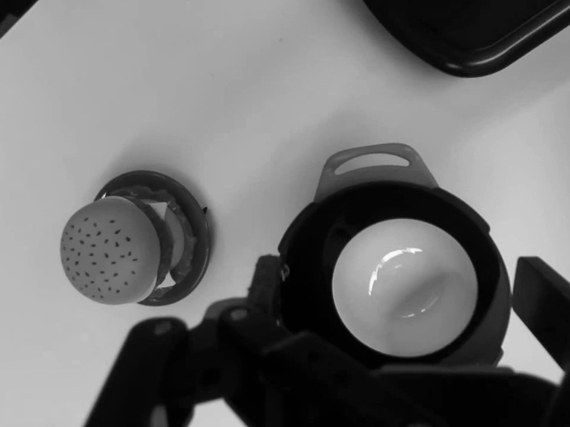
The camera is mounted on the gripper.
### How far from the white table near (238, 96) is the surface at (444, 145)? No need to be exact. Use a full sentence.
Going straight from the surface at (444, 145) to the white table near (238, 96) covers 0.14 meters.

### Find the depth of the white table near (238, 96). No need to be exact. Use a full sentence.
The z-distance from the camera to the white table near (238, 96) is 0.30 meters.

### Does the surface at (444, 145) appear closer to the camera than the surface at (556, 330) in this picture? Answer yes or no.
no

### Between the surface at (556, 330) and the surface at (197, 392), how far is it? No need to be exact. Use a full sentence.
The direct distance between the surface at (197, 392) and the surface at (556, 330) works out to 0.11 meters.

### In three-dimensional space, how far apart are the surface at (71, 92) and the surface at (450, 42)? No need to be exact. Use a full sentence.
From the surface at (71, 92) to the surface at (450, 42) it is 0.27 meters.

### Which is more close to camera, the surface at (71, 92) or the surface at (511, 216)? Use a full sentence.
Between the surface at (71, 92) and the surface at (511, 216), the lens is nearest to the surface at (511, 216).

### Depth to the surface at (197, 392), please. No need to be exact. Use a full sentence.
The distance from the camera to the surface at (197, 392) is 0.11 meters.

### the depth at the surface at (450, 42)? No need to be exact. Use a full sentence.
In camera coordinates, the surface at (450, 42) has a depth of 0.25 meters.

